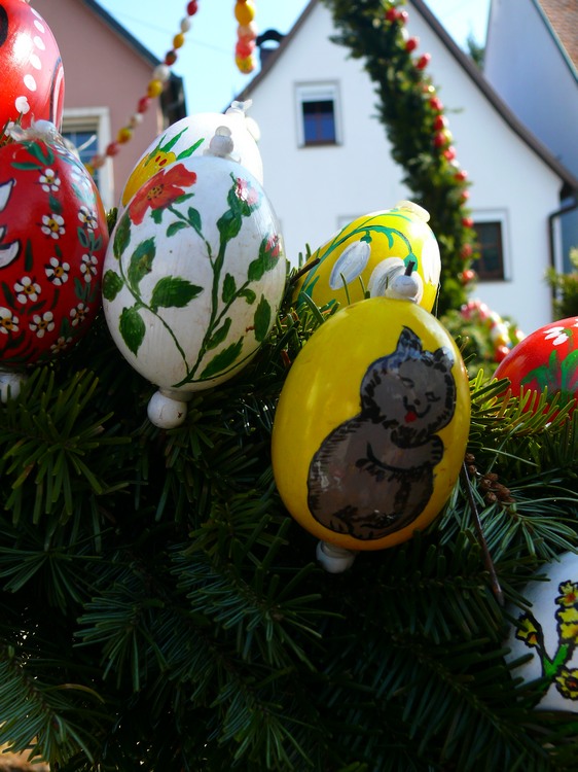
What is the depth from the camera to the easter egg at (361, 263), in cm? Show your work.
Edges: (298, 281), (439, 281)
Physical size parallel to the image plane ≈ 5.7 cm
Apparent size = 439 − 298 = 141 px
Focal length ≈ 780 px
Depth = focal length × physical size ÷ apparent size = 780 × 5.7 ÷ 141 = 31.5 cm
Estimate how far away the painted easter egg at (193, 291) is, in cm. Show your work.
Edges: (179, 160), (179, 425)
Physical size parallel to the image plane ≈ 7.9 cm
Apparent size = 425 − 160 = 265 px
Depth = focal length × physical size ÷ apparent size = 780 × 7.9 ÷ 265 = 23.3 cm
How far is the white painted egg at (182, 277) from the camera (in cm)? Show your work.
Edges: (176, 161), (174, 427)
Physical size parallel to the image plane ≈ 8.0 cm
Apparent size = √((176 − 174)² + (427 − 161)²) = 266 px
Depth = focal length × physical size ÷ apparent size = 780 × 8.0 ÷ 266 = 23.5 cm
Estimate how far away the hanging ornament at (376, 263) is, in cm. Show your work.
Edges: (297, 284), (439, 283)
Physical size parallel to the image plane ≈ 5.8 cm
Apparent size = √((439 − 297)² + (284 − 283)²) = 142 px
Depth = focal length × physical size ÷ apparent size = 780 × 5.8 ÷ 142 = 31.9 cm
